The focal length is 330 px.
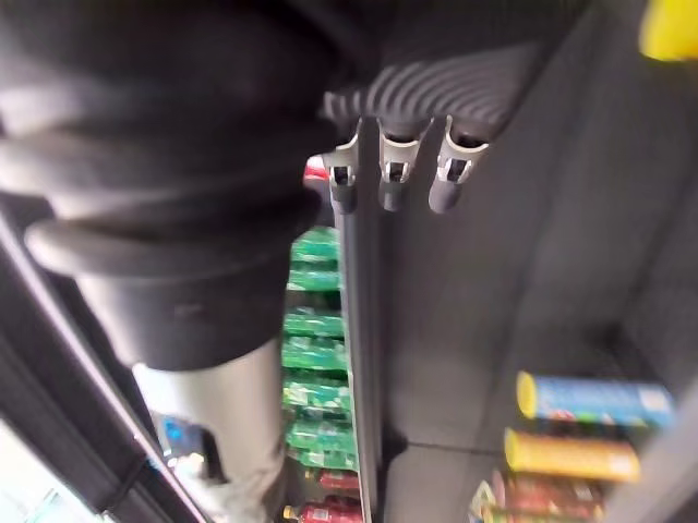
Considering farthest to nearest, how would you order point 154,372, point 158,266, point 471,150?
point 471,150 > point 154,372 > point 158,266

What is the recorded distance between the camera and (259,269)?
6.8 centimetres

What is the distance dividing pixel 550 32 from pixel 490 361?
72.2 centimetres

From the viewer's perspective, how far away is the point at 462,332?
66.0 centimetres

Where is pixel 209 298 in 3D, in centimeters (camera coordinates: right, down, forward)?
(-2.7, 0.5, 6.7)

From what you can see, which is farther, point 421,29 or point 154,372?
point 154,372

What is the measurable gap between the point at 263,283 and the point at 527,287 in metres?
0.62

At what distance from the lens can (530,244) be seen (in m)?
0.55

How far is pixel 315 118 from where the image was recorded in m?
0.06

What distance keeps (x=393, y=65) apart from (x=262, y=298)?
5.5 centimetres

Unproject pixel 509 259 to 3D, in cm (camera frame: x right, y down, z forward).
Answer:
(29.2, -2.5, 56.8)

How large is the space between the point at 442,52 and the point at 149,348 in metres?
0.09

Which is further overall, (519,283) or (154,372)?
(519,283)

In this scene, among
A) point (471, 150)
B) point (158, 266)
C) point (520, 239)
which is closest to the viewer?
point (158, 266)

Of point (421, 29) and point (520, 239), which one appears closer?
point (421, 29)

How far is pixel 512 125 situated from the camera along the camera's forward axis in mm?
461

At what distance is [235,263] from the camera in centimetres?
6.3

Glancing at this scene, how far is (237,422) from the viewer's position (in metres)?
0.09

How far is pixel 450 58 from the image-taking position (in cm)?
6.4

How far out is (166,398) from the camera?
0.08 m

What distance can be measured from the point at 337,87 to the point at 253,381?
0.07 meters

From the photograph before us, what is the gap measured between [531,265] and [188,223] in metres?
0.62

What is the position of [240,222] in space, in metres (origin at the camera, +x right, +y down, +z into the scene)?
(-0.019, -0.010, 0.061)
